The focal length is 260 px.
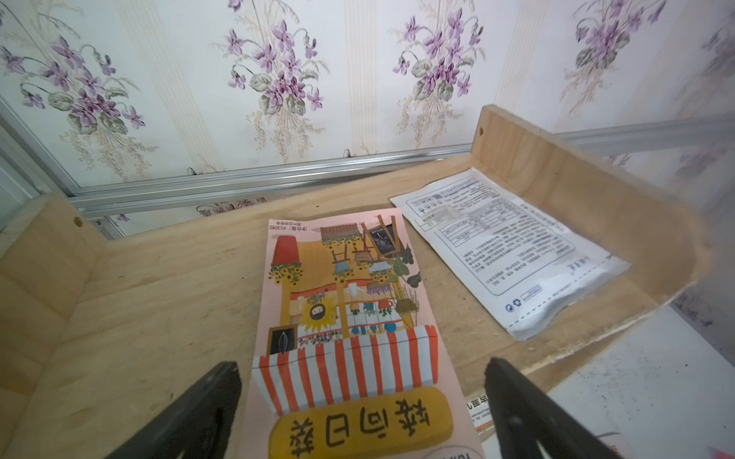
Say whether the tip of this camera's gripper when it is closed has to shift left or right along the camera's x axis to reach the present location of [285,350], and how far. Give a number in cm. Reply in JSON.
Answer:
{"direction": "left", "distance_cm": 4.6}

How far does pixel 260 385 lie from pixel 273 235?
0.105 meters

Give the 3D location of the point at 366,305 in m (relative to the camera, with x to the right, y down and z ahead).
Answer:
(0.002, 0.049, 0.169)

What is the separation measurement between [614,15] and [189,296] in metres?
0.566

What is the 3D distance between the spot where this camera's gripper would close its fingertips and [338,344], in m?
0.060

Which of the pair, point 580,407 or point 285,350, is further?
point 580,407

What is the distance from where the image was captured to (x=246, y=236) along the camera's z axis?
21.7cm

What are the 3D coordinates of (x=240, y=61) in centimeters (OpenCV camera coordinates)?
(-14.4, -18.2, 30.3)

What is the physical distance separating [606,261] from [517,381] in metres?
0.160

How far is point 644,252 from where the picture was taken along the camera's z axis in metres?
0.167

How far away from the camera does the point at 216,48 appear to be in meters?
0.290

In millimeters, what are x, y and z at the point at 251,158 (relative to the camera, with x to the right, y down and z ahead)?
(-165, -94, 382)

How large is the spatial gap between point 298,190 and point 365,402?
0.326 meters

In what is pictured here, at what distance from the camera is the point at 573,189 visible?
20.0 cm

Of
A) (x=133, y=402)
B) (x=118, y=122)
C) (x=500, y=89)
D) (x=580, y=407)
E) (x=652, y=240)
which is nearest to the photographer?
(x=133, y=402)

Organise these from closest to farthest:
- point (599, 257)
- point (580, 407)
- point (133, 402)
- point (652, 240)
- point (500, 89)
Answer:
point (133, 402)
point (652, 240)
point (599, 257)
point (500, 89)
point (580, 407)

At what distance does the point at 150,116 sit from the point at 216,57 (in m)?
0.111

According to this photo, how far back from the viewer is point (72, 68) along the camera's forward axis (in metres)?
0.276

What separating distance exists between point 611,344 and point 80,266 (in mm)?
416

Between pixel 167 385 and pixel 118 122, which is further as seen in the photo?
pixel 118 122

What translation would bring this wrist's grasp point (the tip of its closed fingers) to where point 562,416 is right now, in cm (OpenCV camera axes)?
(5.1, -0.4, -2.9)

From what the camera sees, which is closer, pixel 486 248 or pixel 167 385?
pixel 167 385

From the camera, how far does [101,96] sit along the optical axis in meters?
0.296

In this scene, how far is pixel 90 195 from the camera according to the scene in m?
0.350

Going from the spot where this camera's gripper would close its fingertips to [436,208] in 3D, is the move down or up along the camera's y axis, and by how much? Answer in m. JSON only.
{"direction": "up", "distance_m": 0.066}

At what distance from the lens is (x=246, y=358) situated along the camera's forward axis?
0.492 feet

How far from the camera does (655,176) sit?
0.522 meters
